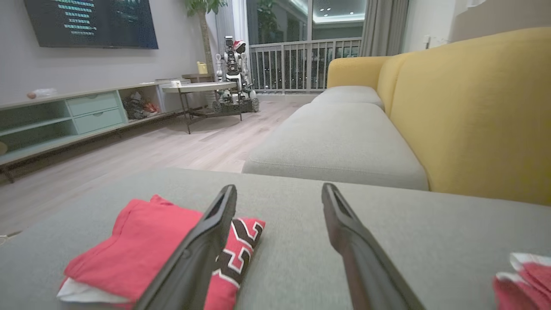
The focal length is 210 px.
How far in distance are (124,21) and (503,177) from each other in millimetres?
3180

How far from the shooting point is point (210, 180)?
48.2 cm

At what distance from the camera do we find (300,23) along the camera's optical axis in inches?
142.96

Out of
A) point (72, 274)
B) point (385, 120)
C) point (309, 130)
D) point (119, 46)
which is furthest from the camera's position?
point (119, 46)

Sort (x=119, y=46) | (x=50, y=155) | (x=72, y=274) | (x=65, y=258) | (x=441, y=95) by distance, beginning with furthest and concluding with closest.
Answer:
(x=119, y=46)
(x=50, y=155)
(x=441, y=95)
(x=65, y=258)
(x=72, y=274)

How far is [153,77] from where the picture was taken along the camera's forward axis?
8.718ft

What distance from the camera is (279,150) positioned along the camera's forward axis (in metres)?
0.696

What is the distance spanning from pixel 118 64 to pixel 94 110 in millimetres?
773

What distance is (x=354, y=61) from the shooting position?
8.410 ft

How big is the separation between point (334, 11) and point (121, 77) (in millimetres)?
3275

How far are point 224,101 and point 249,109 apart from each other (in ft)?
1.277

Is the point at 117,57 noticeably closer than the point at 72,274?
No

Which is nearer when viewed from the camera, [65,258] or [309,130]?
[65,258]

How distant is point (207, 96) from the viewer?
140.48 inches

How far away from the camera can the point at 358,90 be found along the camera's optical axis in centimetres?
210.0

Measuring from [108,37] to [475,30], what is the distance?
2.971 metres

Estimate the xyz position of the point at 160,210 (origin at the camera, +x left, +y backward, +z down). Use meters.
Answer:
(0.165, -0.303, 0.055)

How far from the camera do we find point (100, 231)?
1.095 ft

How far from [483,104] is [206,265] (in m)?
0.615

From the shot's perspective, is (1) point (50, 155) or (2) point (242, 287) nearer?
(2) point (242, 287)

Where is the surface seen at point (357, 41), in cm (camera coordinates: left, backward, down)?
(-131.4, -337.9, -210.6)

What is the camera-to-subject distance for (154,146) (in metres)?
1.918

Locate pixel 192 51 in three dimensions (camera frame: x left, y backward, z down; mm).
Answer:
(1291, -3241, -1862)
